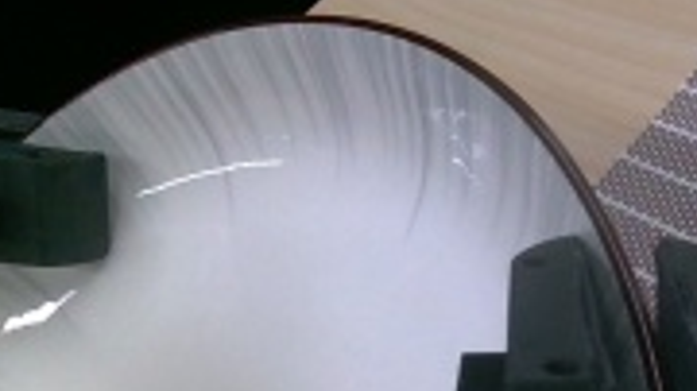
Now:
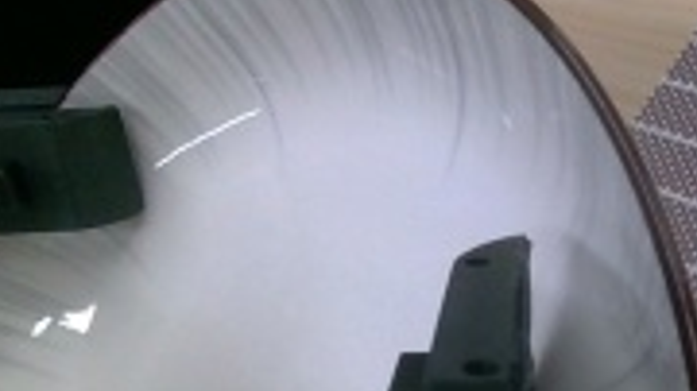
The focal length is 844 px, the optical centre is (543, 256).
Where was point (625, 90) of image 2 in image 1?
[586, 159]
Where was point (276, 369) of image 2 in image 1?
[222, 384]
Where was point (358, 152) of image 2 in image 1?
[337, 185]
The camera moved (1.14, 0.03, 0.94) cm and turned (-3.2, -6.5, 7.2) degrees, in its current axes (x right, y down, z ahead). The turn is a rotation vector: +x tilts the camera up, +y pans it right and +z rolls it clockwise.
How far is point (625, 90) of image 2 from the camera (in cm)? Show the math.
Same point in image 1: (586, 159)
Lens distortion: small
With the camera's turn undone = (586, 159) rotated by (3.2, 6.5, -7.2) degrees = (668, 99)
Disparity in x = 668 - 625 = 43 px
Pixels from centre = 668 - 543 = 125 px
Depth = (focal length · move right - pixels from centre · move ahead) / disparity = (844 · 1.14 - 125 · 0.94) / 43 = (962.16 - 117.5) / 43 = 844.66 / 43 = 19.6 cm
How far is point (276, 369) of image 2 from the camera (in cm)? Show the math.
Same point in image 1: (222, 384)
Lens distortion: small
With the camera's turn undone = (222, 384) rotated by (3.2, 6.5, -7.2) degrees = (344, 364)
Disparity in x = 344 - 276 = 68 px
Pixels from centre = 344 - 543 = -199 px
Depth = (focal length · move right - pixels from centre · move ahead) / disparity = (844 · 1.14 - (-199) · 0.94) / 68 = (962.16 - (-187.06)) / 68 = 1149.22 / 68 = 16.9 cm
